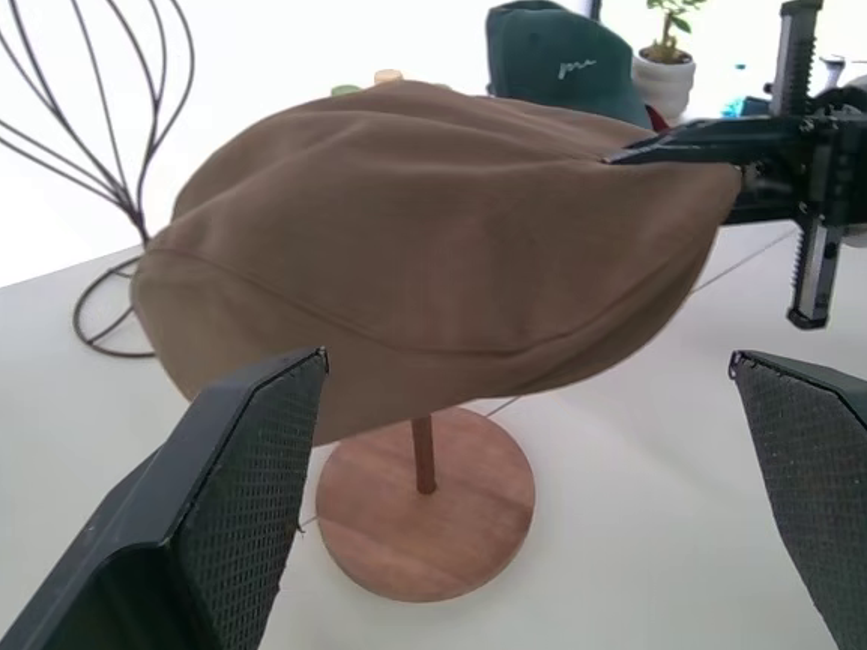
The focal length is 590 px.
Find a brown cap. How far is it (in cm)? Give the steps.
Location: (431, 245)
Edges: (139, 314), (738, 172)
Apparent size = √((738 - 139)² + (314 - 172)²) = 616 px
True size ≈ 21.3 cm
Depth = focal length × true size / apparent size = 590 × 21.3 / 616 = 20.4 cm
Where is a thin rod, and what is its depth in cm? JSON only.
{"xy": [422, 454], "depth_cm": 36.2}
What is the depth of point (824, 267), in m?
0.22
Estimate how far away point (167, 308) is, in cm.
20.6
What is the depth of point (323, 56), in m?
0.78
